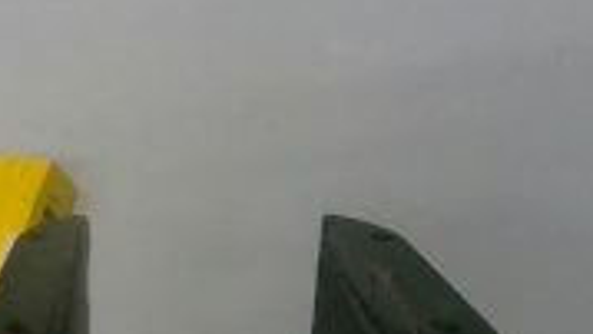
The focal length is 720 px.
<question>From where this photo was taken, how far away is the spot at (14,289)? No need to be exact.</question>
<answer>3 inches</answer>
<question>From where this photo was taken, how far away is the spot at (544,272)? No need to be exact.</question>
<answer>5 inches</answer>
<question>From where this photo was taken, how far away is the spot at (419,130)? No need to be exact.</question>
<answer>6 inches</answer>
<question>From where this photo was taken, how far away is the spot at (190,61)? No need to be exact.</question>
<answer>7 inches</answer>
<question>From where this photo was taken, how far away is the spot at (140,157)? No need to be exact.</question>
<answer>7 inches</answer>
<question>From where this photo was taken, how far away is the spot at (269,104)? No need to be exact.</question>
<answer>7 inches</answer>
